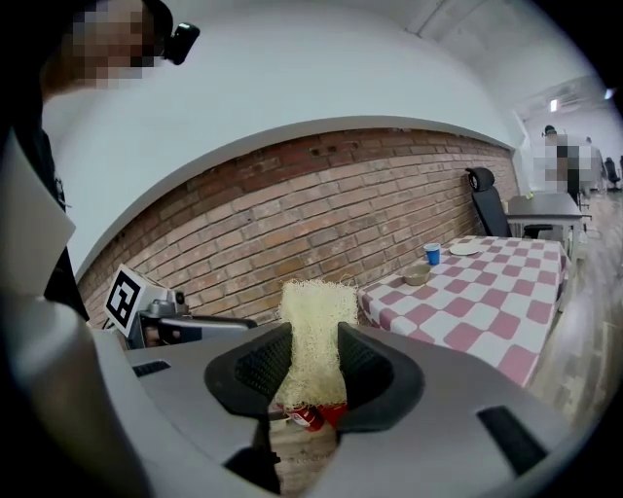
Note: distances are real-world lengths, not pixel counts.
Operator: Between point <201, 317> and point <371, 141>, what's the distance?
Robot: approx 874 mm
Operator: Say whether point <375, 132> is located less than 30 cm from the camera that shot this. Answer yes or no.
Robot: no
